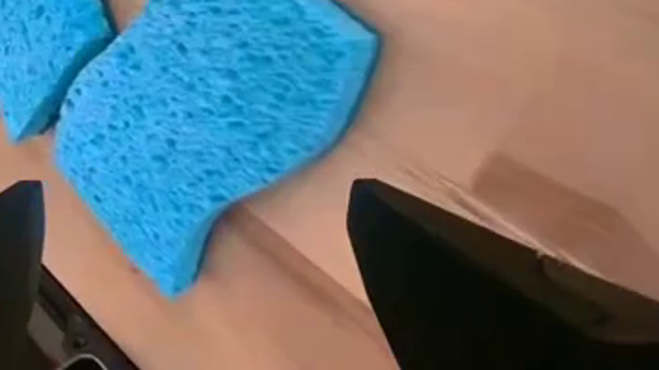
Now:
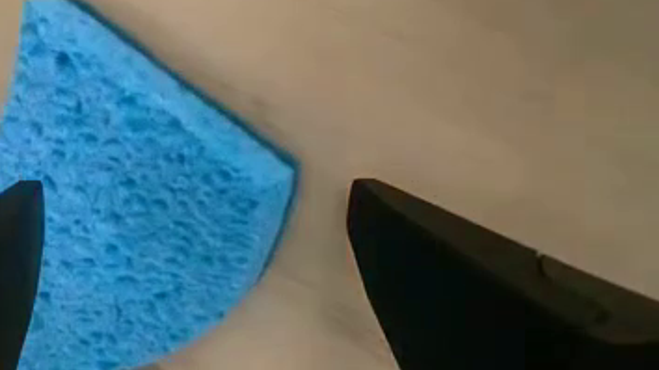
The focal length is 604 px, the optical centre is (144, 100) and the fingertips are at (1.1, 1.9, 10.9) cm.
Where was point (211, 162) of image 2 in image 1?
[308, 22]
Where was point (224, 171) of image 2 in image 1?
[318, 29]
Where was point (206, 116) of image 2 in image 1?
out of view
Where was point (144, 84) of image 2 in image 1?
out of view
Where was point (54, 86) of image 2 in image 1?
out of view
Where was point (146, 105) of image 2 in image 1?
out of view
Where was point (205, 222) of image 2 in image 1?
[301, 71]
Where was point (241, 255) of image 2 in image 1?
[327, 98]
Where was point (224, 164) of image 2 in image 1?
[318, 23]
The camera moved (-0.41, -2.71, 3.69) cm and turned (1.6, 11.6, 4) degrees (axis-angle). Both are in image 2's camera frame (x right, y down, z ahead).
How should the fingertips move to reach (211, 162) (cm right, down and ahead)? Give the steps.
Same point in image 1: (308, 22)
Lens distortion: small
With the camera's turn undone = (308, 22) rotated by (-1.6, -11.6, -4) degrees = (177, 35)
Parallax in y = 35 - 162 = -127 px
Pixels from centre = 35 - 100 = -65 px
Depth = (focal length · move down - pixels from centre · move ahead) / parallax = (604 · (-2.71) - (-65) · 3.69) / (-127) = (-1636.84 - (-239.85)) / (-127) = -1396.99 / (-127) = 11.0 cm
Right of the camera = (x - centre x) · depth / focal length = (211 - 144) · 11.0 / 604 = 1.2 cm
Down from the camera = (y - centre y) · depth / focal length = (162 - 100) · 11.0 / 604 = 1.1 cm
Offset = (right, down, depth) - fingertips = (1.2, 1.1, 11.0) - (1.1, 1.9, 10.9) = (0.1, -0.8, 0.1) cm
If I closed now, would that point be between the fingertips? yes
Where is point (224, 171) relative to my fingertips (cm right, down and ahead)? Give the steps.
Same point in image 1: (318, 29)
Lens distortion: small
With the camera's turn undone = (318, 29) rotated by (-1.6, -11.6, -4) degrees = (186, 41)
Parallax in y = 41 - 171 = -130 px
Pixels from centre = 41 - 100 = -59 px
Depth = (focal length · move down - pixels from centre · move ahead) / parallax = (604 · (-2.71) - (-59) · 3.69) / (-130) = (-1636.84 - (-217.71)) / (-130) = -1419.13 / (-130) = 10.9 cm
Right of the camera = (x - centre x) · depth / focal length = (224 - 144) · 10.9 / 604 = 1.4 cm
Down from the camera = (y - centre y) · depth / focal length = (171 - 100) · 10.9 / 604 = 1.3 cm
Offset = (right, down, depth) - fingertips = (1.4, 1.3, 10.9) - (1.1, 1.9, 10.9) = (0.3, -0.6, 0.0) cm
If I closed now, would that point be between the fingertips? yes
